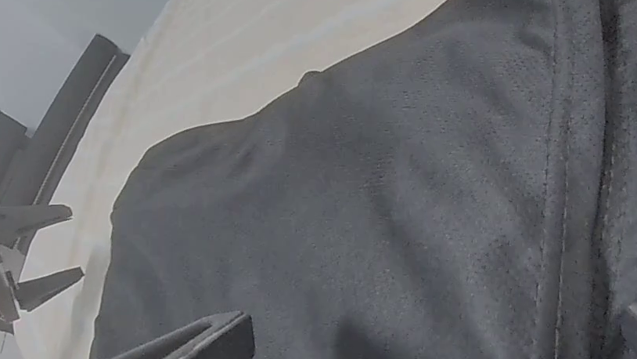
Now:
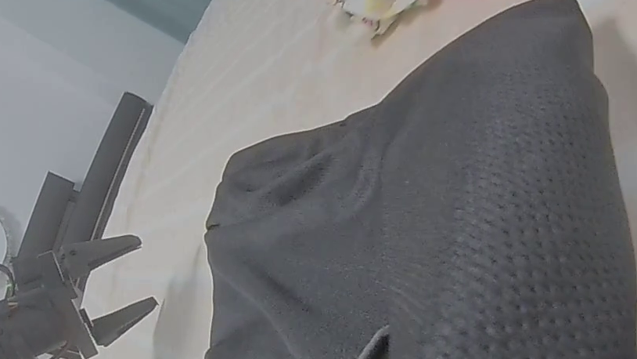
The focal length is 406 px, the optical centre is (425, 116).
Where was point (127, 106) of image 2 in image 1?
[96, 51]
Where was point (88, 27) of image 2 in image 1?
out of view
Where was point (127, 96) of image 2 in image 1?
[98, 40]
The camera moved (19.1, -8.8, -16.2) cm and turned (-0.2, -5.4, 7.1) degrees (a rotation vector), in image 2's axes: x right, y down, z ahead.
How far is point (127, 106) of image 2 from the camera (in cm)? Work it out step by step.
In image 1: (96, 51)
Lens distortion: too large to triangulate
Depth ~ 215.5 cm
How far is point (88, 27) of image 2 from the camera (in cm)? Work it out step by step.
In image 1: out of view, so can't triangulate
Depth ~ 202.6 cm
